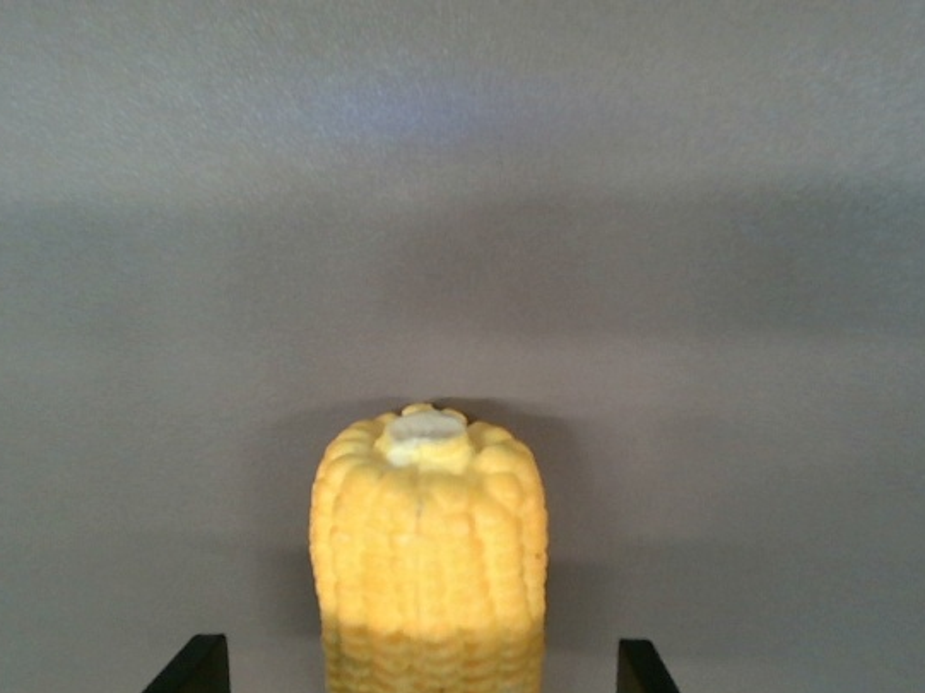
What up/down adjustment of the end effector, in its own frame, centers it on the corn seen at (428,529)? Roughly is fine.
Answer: Estimate: 44 millimeters up.
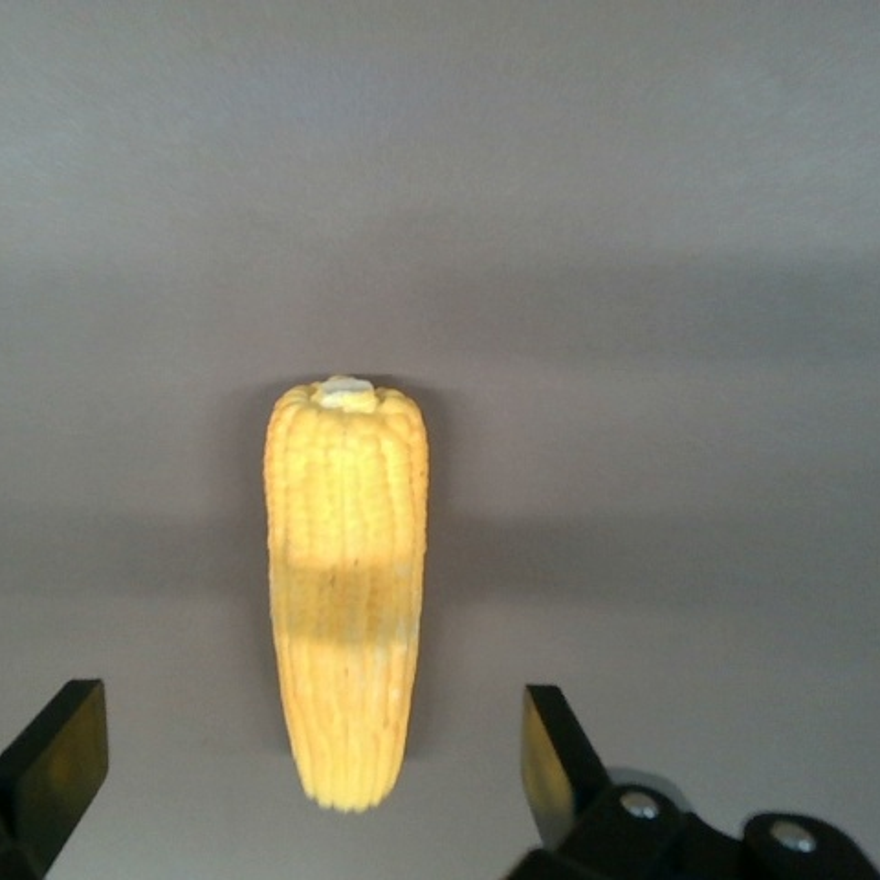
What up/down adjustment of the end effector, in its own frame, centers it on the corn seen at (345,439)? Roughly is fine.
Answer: Estimate: 56 millimeters up.
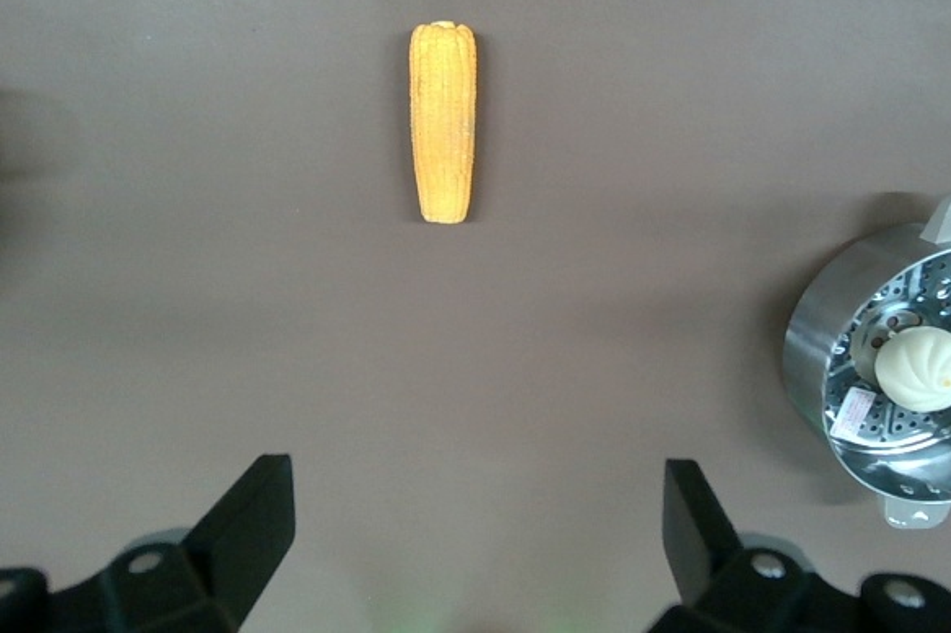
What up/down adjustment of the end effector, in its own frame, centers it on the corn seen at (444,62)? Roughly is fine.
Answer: Estimate: 157 millimeters up.
